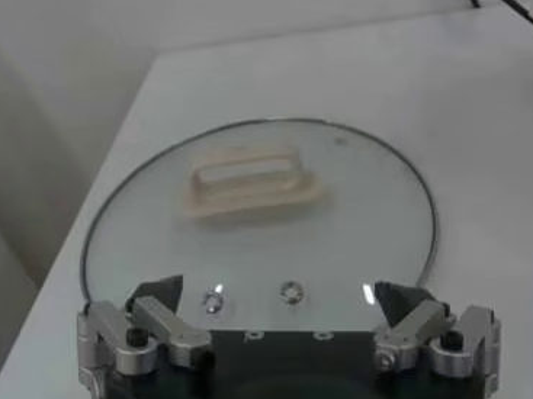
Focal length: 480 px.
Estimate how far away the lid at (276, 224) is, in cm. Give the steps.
Real size ≈ 28.2 cm
Edge pixels: (92, 224), (436, 224)
Apparent size = 436 - 92 = 344 px
Distance from the camera = focal length · real size / apparent size = 480 · 28.2 / 344 = 39.3 cm
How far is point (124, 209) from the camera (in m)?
0.423
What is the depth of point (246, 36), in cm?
67.9
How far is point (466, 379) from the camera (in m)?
0.143
